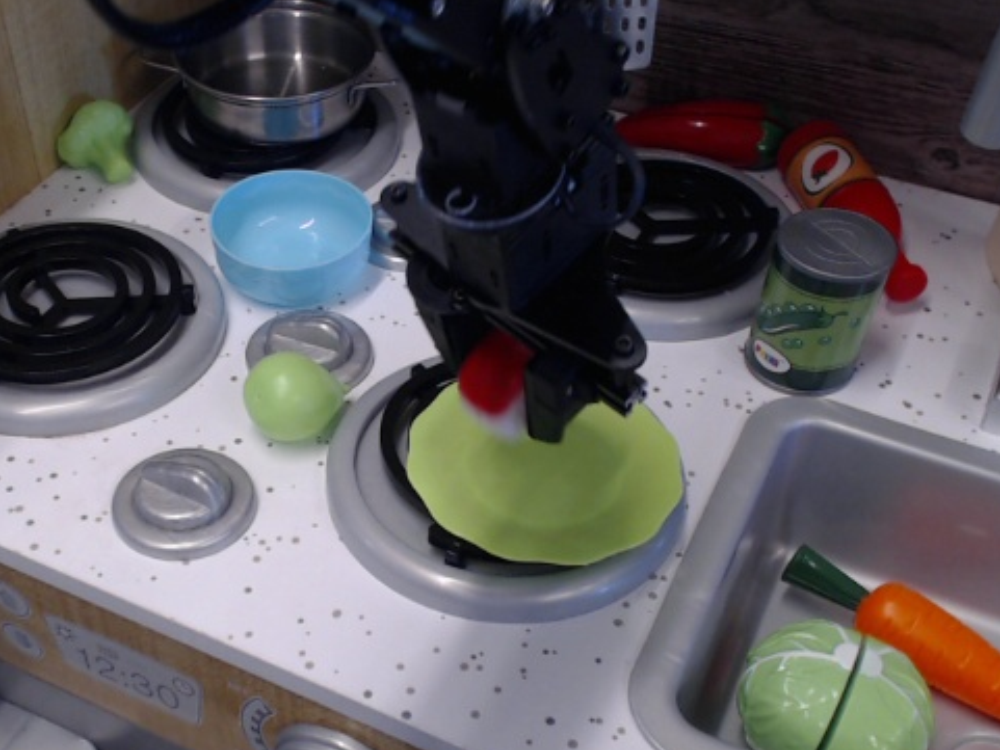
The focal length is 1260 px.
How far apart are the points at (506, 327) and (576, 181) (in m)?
0.063
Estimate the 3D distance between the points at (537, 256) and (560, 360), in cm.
3.4
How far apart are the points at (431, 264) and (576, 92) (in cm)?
10.2
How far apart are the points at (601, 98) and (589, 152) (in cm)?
2.3
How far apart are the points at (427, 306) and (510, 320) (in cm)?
3.1
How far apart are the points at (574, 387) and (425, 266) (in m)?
0.062
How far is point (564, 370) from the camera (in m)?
0.371
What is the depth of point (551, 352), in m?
0.379
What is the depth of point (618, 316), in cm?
36.0
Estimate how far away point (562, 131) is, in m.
0.308
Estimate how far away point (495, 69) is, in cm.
27.4
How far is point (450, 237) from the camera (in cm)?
36.1
